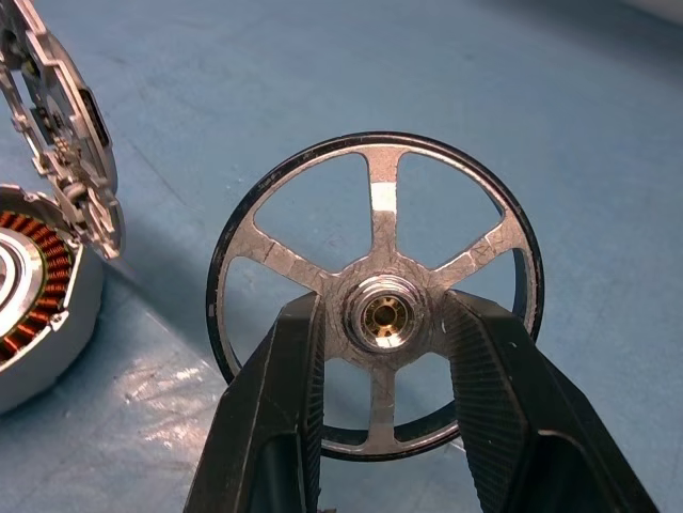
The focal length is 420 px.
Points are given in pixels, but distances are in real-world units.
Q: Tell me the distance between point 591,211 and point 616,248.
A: 2.9 centimetres
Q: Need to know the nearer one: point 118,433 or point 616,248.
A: Point 118,433
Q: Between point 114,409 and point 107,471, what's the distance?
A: 2.2 centimetres
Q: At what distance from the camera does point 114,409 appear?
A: 16.4 centimetres
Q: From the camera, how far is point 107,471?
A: 15.2 centimetres
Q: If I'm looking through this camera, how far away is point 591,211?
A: 26.3 centimetres
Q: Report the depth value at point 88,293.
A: 17.1 centimetres
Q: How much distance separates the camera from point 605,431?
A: 6.1 centimetres
